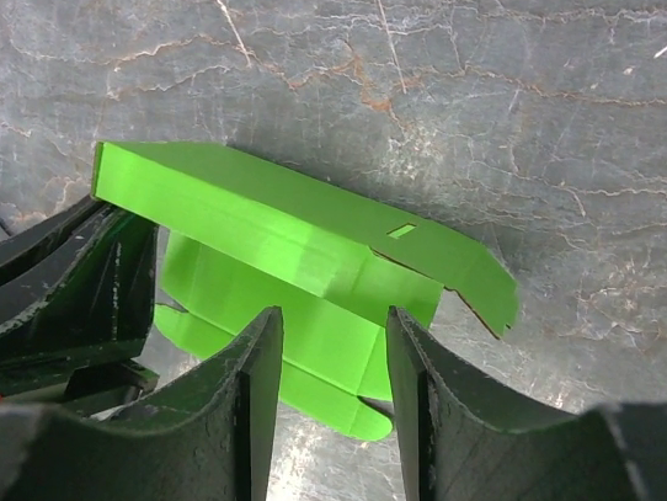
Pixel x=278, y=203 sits 17.9 cm from the camera.
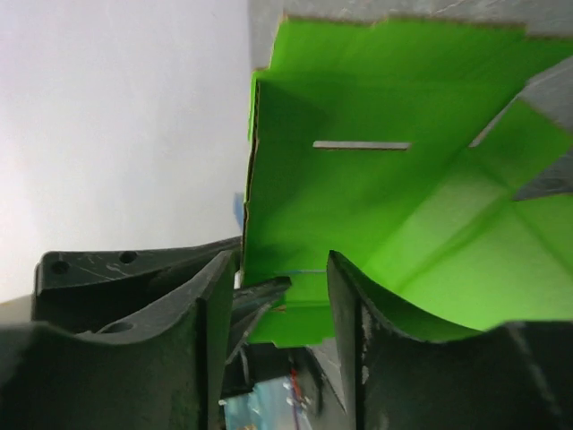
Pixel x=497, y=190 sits 14.9 cm from the camera.
